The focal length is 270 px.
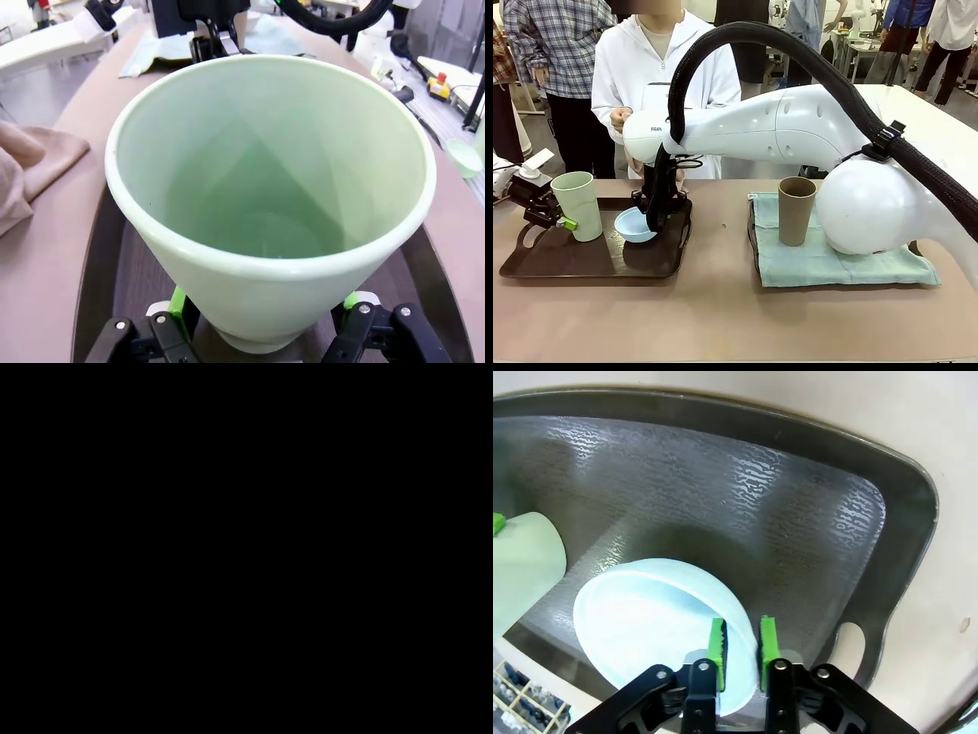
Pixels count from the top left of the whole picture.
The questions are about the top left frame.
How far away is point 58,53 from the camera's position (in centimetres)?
77.4

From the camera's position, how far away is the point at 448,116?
0.708 m

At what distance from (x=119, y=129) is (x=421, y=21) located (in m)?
3.875

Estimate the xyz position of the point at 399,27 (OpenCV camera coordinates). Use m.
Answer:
(1.568, -1.585, 2.108)

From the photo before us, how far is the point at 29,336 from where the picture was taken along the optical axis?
0.151 meters

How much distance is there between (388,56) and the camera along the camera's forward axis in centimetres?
73.7

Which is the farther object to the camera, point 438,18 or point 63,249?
point 438,18

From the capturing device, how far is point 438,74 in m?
0.822

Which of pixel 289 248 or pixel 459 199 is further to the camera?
pixel 459 199

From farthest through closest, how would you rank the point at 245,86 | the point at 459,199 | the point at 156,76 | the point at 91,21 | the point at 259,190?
the point at 156,76, the point at 459,199, the point at 91,21, the point at 259,190, the point at 245,86

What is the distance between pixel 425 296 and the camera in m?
0.183

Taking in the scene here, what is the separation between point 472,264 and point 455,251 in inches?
1.10

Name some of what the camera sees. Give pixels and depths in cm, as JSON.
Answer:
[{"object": "tumbler", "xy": [266, 198], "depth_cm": 14.3}, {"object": "beige cloth", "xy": [30, 166], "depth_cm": 28.7}]

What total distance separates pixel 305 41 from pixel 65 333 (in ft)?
2.456

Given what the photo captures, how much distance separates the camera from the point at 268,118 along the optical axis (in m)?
0.118

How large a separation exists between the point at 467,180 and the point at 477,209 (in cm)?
34.6

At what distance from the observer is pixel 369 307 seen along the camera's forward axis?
0.093m

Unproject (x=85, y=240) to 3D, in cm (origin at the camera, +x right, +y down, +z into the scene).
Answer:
(-14.5, 5.1, 22.2)
